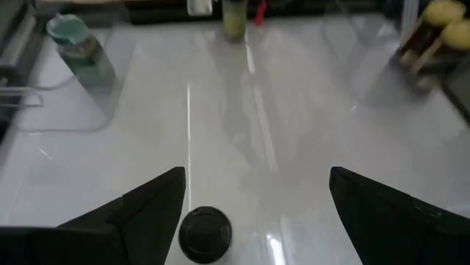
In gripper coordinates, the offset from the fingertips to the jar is 1.4 inches to the left, 3.4 inches down and 2.2 inches forward.
